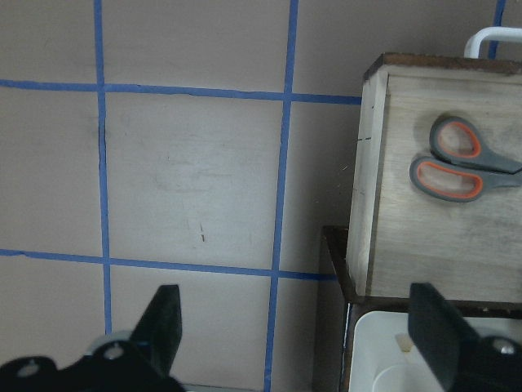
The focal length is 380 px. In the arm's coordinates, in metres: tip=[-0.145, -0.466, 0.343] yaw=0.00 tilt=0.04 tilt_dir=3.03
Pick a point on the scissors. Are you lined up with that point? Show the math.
Scissors: pixel (468, 169)
Where the gripper would land: (292, 171)
Gap right in the image ≈ 0.165 m
Gap up in the image ≈ 0.019 m
Image right, in the arm's axes = (cos(yaw), sin(yaw)) = (cos(0.00), sin(0.00)) = (1.000, 0.000)
Image up, in the arm's axes = (-sin(yaw), cos(yaw)) = (0.000, 1.000)
Move = gap right × image right + gap up × image up = 0.165 × (1.000, 0.000) + 0.019 × (0.000, 1.000) = (0.165, 0.019) m
New position = tip + move = (-0.145, -0.466) + (0.165, 0.019) = (0.020, -0.447) m
Distance to move = √(0.165² + 0.019²) = 0.166 m
Lined up (within 0.02 m)? 0.166 ≥ 0.02, so no
